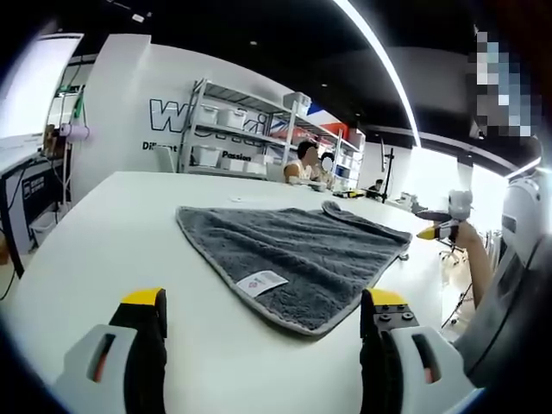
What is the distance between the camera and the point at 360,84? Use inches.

Depth: 104.8 in.

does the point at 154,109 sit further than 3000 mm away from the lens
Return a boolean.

false

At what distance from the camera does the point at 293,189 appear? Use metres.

Depth: 1.155 m.

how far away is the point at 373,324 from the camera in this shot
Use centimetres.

Depth: 6.5 cm.

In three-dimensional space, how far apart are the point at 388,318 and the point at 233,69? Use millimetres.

I'd say 3302 mm.

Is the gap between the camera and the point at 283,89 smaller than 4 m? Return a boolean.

true

